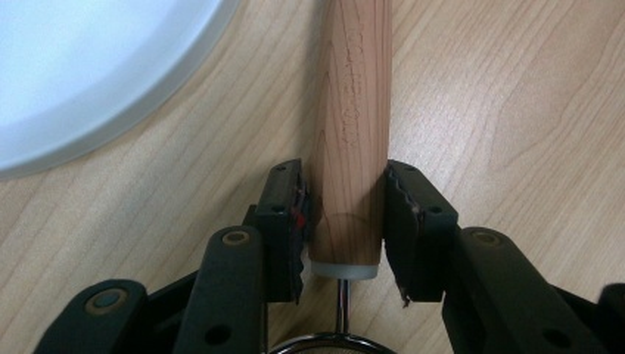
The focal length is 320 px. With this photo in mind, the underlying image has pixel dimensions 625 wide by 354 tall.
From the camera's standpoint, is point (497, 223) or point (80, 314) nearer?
point (80, 314)

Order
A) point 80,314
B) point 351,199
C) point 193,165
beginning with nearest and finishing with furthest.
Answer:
point 80,314, point 351,199, point 193,165

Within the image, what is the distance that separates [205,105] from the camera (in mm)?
111

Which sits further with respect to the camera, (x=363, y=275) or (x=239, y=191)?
(x=239, y=191)

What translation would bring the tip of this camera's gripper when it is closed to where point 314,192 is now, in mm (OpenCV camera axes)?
(-9, -3, -21)

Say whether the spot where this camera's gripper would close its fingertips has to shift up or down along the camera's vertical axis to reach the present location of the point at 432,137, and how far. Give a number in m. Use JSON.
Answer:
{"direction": "up", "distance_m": 0.022}

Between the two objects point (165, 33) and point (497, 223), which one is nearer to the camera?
point (165, 33)

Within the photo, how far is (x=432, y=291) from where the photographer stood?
76 mm

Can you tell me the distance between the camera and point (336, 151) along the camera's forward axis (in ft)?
0.291

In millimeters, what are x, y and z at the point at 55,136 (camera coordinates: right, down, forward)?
(-78, -12, 96)

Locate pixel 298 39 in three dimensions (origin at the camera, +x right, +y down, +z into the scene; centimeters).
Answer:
(-0.5, -4.9, 11.4)

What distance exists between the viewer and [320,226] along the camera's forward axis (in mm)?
90

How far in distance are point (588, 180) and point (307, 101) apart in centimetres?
11.4

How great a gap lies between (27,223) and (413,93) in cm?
14.0

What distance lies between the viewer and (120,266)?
0.107 m

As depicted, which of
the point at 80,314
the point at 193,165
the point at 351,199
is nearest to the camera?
the point at 80,314

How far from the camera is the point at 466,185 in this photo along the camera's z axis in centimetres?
11.9

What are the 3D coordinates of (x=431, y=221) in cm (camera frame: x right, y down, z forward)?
(2.6, 1.0, 7.0)

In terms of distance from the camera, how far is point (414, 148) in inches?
4.62

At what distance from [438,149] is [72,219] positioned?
0.129 metres

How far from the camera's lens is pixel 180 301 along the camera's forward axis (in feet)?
0.219

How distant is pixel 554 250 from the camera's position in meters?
0.122

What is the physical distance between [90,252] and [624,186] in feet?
0.653

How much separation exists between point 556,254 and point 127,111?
0.161m

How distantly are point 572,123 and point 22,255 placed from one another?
0.665 feet

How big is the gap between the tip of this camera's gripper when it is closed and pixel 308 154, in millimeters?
19

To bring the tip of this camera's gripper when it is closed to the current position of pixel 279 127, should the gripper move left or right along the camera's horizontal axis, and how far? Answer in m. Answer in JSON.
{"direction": "left", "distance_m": 0.021}
